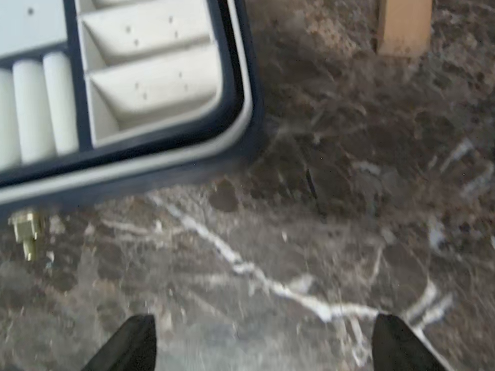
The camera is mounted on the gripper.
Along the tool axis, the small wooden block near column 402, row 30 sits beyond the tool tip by 12.3cm.
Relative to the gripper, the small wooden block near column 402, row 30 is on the right.
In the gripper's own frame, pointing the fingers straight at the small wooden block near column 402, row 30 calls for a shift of 7.5cm right and 5.4cm up.
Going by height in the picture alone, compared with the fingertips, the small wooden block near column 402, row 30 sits higher.
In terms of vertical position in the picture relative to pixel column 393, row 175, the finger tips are further down.
